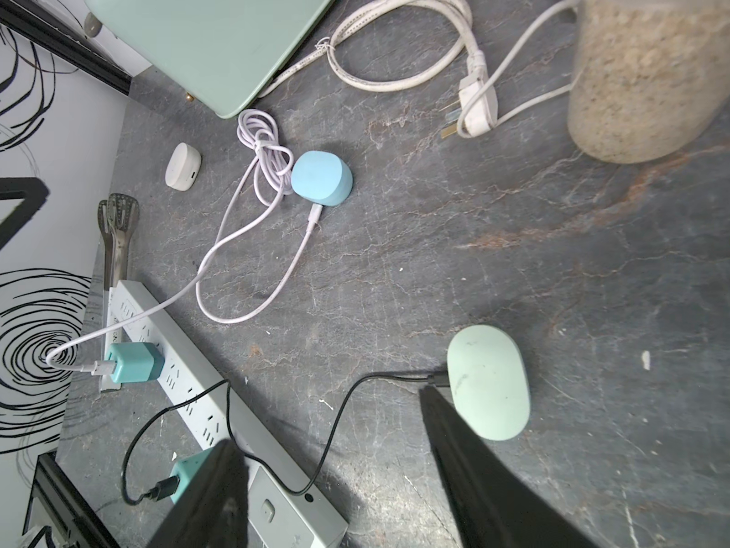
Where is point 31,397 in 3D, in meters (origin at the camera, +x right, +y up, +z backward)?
(-0.623, -0.215, -0.522)

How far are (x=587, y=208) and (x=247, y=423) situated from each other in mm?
314

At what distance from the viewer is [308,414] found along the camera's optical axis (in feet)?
0.860

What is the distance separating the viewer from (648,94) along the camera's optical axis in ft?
0.453

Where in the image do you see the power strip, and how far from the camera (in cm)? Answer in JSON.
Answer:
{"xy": [185, 373], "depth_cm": 30.9}

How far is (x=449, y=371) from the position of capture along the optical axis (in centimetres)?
20.6

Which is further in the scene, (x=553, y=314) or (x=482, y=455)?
(x=553, y=314)

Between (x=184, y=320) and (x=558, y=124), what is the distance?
0.427 meters

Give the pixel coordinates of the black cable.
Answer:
(392, 377)

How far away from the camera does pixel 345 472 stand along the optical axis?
0.771ft

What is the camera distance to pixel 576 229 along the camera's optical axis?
220 millimetres

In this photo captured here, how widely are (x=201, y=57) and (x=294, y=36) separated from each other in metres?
0.099

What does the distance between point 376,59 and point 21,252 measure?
0.675 m

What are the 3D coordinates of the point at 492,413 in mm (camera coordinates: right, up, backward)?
(75, -77, -190)

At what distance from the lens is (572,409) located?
19.5 cm

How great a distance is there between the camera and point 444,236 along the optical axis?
260 millimetres

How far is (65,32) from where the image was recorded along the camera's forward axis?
1.734ft

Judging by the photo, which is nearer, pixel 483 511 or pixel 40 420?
pixel 483 511

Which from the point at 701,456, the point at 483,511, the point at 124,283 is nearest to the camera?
the point at 483,511

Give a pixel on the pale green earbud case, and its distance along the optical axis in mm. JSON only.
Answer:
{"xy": [489, 382], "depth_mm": 195}
